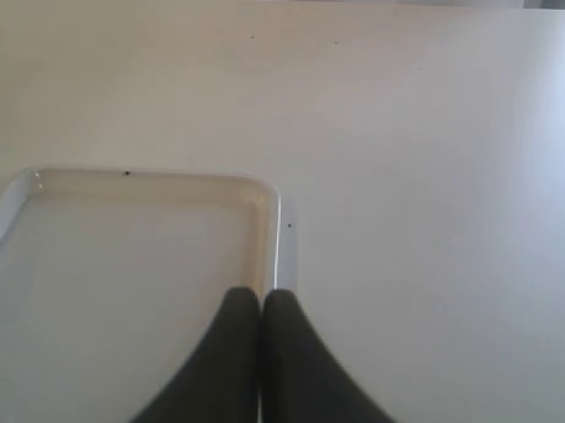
Seen from the wrist camera, the tray at (145, 183) is offset from the fingertips by 71 millimeters left.
From the lens, the tray at (145, 183) is about 412 millimeters away.
